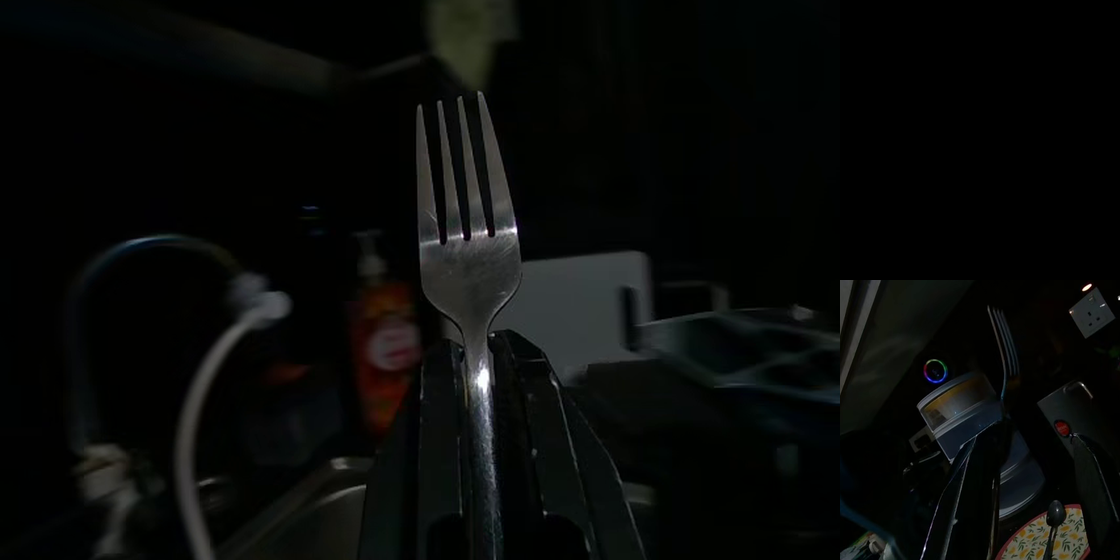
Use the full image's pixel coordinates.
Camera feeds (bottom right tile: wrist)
A gripper closing on the wall socket seen at (1092, 312) needs an opening of about 79 millimeters.
The estimated depth of the wall socket seen at (1092, 312) from the camera is 574 millimeters.
